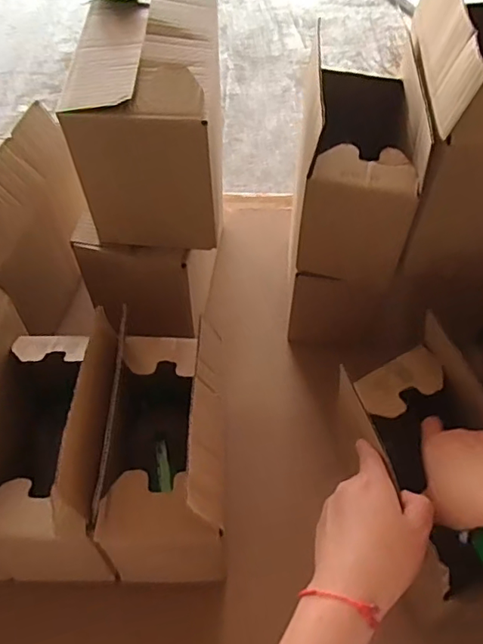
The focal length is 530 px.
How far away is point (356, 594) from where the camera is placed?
1.048 feet

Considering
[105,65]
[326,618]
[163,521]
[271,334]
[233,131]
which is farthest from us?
[233,131]

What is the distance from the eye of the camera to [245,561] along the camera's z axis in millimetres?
533

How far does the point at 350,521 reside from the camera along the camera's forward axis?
1.167 ft

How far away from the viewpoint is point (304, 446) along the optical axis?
0.632m

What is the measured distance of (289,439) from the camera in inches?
24.84

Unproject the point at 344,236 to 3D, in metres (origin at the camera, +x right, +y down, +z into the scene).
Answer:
(0.105, -0.086, 0.541)

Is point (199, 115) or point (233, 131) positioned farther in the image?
point (233, 131)

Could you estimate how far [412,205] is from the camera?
1.630 feet

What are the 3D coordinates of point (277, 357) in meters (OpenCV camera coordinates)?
(0.047, 0.046, 0.701)

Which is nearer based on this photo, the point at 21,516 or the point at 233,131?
the point at 21,516

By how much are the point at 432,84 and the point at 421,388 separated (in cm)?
27.8

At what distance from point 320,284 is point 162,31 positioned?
30.4cm

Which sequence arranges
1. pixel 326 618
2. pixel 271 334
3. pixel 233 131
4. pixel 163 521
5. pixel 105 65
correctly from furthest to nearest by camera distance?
pixel 233 131 > pixel 271 334 > pixel 105 65 > pixel 163 521 > pixel 326 618

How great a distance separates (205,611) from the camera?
641 mm

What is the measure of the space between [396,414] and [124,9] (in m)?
0.491

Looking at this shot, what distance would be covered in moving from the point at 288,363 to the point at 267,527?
21.4 cm

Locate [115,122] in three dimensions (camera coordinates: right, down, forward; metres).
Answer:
(-0.110, -0.173, 0.469)

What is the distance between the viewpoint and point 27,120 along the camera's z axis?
2.073 feet

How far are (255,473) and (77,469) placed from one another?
233mm

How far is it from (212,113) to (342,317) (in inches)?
10.72

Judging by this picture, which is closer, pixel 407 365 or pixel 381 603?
pixel 381 603

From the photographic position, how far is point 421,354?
0.518 m
